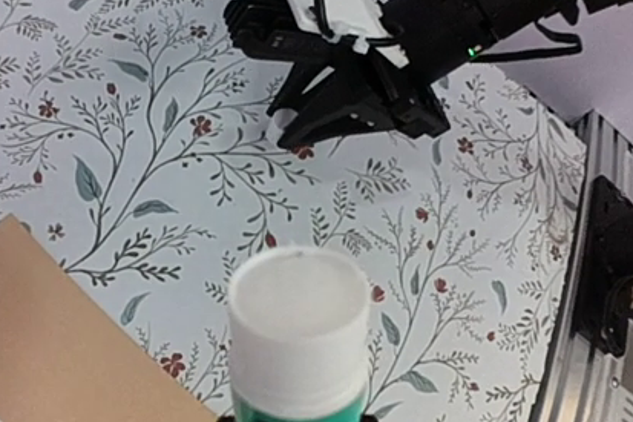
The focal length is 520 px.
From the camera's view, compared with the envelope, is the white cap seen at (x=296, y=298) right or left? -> right
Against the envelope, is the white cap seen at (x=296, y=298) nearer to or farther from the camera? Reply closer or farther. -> closer
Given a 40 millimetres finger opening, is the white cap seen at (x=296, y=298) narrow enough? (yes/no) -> Yes.
